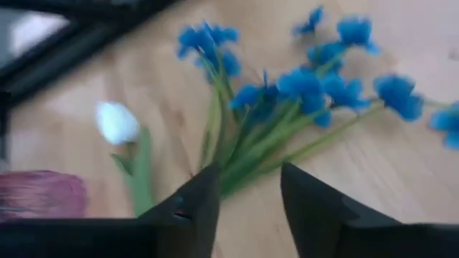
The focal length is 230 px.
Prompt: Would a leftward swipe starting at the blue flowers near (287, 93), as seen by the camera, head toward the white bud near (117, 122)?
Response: Yes

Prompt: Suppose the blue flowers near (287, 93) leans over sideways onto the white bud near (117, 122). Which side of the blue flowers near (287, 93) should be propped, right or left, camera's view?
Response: Left

